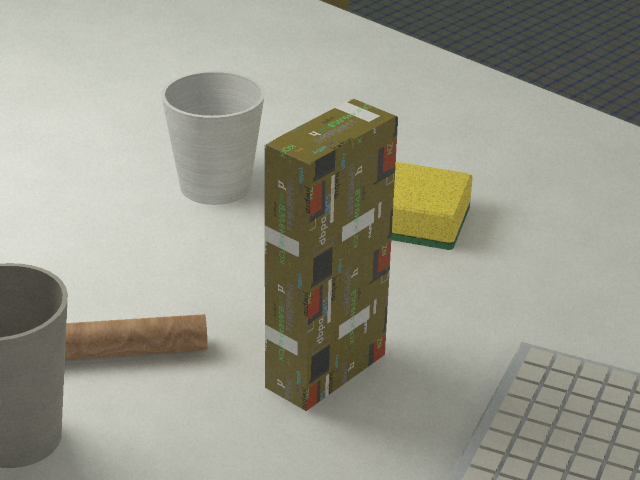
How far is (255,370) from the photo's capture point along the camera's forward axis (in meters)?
0.967

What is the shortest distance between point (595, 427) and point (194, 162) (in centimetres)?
40.0

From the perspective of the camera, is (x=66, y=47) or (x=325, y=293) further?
(x=66, y=47)

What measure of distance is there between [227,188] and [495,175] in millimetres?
231

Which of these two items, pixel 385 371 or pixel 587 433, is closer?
pixel 587 433

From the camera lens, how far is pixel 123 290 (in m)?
1.044

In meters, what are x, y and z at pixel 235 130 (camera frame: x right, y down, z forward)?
(-0.066, -0.086, 1.106)

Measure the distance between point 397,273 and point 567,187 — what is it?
199 millimetres

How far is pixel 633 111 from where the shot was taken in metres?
3.243

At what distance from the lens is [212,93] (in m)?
1.166

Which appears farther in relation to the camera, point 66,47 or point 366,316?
point 66,47

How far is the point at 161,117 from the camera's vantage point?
4.182 feet

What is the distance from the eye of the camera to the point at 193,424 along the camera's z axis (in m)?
0.918

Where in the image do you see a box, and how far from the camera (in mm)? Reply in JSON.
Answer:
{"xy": [327, 250], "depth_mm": 878}

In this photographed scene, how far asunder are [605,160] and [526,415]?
0.380 m

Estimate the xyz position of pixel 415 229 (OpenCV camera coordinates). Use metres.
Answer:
(0.074, -0.008, 1.097)

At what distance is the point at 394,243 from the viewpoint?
110.5 centimetres

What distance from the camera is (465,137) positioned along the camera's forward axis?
125.4 centimetres
